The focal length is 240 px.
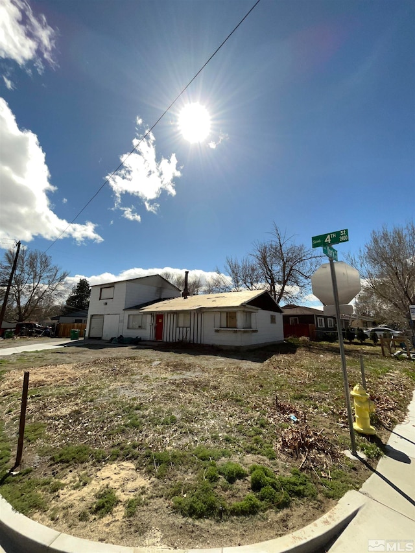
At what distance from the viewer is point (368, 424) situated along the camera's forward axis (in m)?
4.24

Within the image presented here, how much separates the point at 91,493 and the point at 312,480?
2682mm

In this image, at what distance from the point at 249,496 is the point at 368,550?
1105 mm

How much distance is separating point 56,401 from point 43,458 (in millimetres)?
2549

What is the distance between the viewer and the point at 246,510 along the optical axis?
8.12 ft

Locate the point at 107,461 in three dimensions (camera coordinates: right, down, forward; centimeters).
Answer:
(-144, 266, 342)

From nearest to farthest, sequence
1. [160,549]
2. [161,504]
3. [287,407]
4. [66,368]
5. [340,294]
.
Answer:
[160,549]
[161,504]
[340,294]
[287,407]
[66,368]

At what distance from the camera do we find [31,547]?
217 cm

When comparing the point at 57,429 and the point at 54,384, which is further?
the point at 54,384

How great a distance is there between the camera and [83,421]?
184 inches

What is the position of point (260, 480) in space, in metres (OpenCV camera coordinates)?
(0.65, 2.47, 2.89)

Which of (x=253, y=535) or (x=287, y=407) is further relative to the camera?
(x=287, y=407)

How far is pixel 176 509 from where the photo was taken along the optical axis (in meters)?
2.50

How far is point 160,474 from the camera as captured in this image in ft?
10.0

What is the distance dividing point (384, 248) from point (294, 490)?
62.7ft

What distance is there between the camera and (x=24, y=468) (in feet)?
10.9

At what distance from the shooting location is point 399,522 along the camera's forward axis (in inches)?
92.6

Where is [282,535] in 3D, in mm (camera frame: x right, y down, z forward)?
(687, 2380, 2184)

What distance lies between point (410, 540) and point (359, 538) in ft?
1.41

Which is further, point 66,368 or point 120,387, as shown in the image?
point 66,368

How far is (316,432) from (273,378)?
13.4 feet

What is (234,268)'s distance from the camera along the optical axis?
117 ft

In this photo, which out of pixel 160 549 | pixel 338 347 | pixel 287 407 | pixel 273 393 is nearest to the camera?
pixel 160 549
